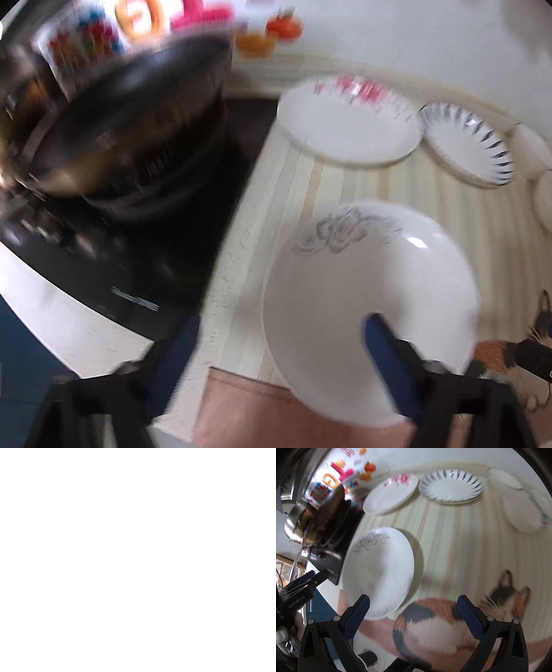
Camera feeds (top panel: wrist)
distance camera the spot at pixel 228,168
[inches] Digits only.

12.6

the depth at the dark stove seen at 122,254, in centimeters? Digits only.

27.1

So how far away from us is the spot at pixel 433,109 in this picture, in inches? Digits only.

13.9

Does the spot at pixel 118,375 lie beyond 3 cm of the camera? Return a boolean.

true

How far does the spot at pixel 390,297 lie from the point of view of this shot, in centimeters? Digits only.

22.3

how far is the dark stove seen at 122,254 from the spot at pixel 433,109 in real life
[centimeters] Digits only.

53.5

